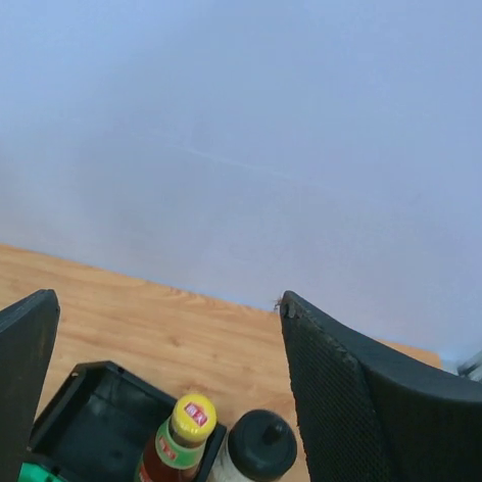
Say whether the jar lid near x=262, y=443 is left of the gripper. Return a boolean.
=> false
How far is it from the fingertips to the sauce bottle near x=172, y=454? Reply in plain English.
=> The sauce bottle near x=172, y=454 is 9.9 inches away.
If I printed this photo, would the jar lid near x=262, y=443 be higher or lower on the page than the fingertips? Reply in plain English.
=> In the photo, the jar lid near x=262, y=443 appears lower than the fingertips.
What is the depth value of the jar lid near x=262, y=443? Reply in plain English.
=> Looks like 16.0 inches.
